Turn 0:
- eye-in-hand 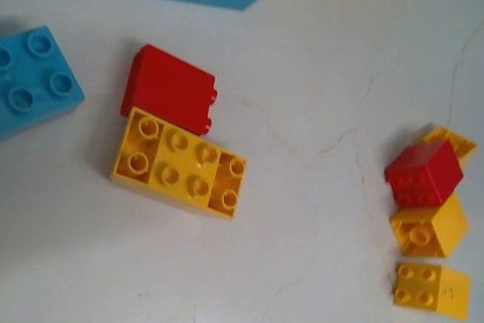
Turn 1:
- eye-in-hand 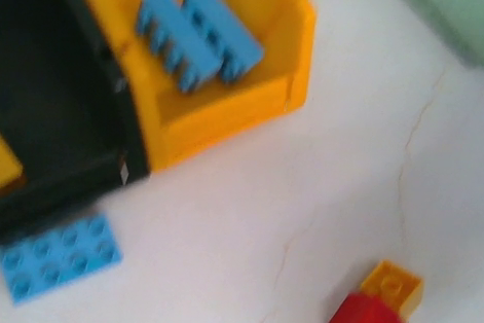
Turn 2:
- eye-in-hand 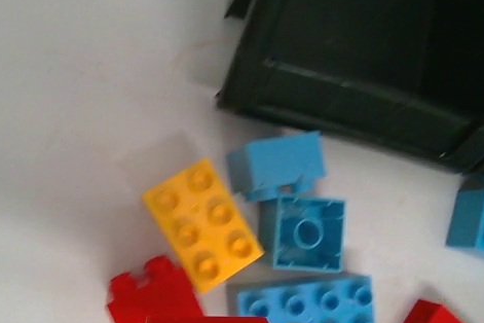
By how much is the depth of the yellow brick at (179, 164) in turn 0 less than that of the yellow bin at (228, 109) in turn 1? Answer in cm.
7.0
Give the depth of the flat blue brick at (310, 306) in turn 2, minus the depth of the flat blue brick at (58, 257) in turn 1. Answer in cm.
-5.5
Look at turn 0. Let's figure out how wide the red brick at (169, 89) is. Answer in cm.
4.2
